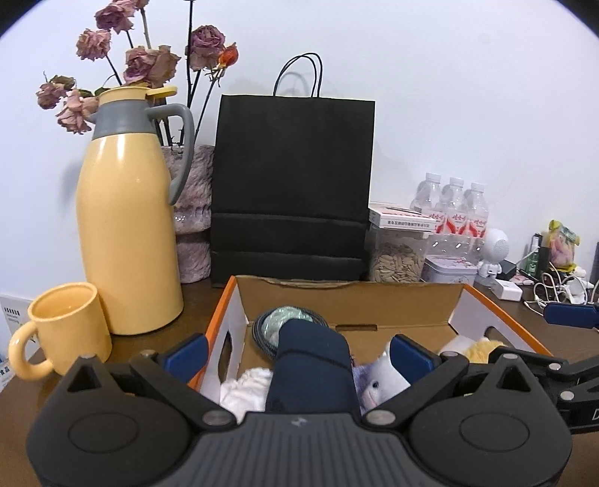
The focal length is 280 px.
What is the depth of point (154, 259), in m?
0.31
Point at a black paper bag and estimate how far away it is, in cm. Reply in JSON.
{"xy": [292, 187], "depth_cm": 42.4}
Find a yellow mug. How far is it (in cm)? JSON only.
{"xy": [66, 333], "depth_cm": 20.1}
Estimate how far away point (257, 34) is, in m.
0.40
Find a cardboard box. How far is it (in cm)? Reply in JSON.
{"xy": [348, 300], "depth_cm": 35.2}
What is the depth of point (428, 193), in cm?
51.1
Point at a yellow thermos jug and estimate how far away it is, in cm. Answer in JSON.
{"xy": [127, 240], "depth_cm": 27.6}
